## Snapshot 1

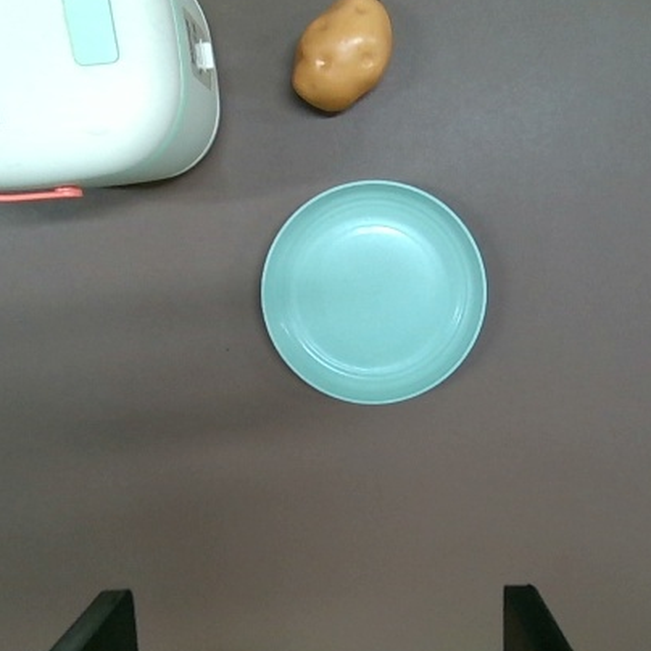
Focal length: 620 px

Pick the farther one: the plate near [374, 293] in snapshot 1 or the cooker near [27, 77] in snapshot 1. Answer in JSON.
{"result": "plate"}
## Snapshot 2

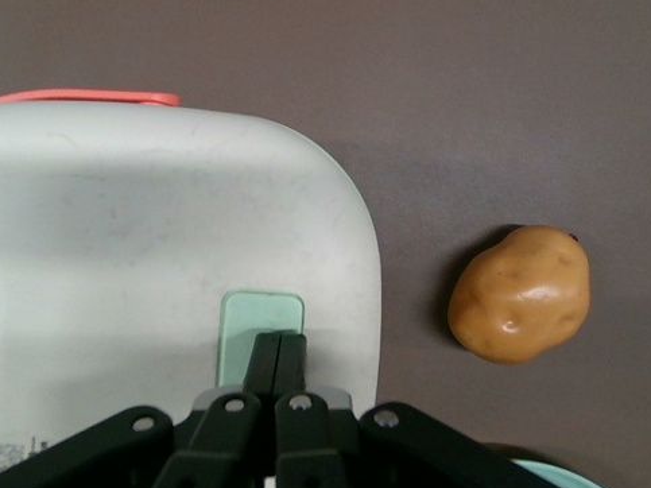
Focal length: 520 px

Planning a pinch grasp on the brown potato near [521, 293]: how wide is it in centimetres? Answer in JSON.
{"result_cm": 8.9}
